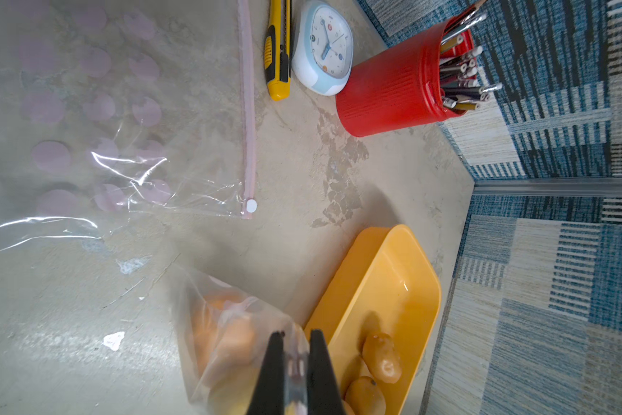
Side to side, the width of the tan potato @ (381, 357) is about 55 mm.
In camera coordinates, the tan potato @ (381, 357) has a depth of 404 mm.
The distance between the lens and the clock @ (321, 60) is 331 mm.
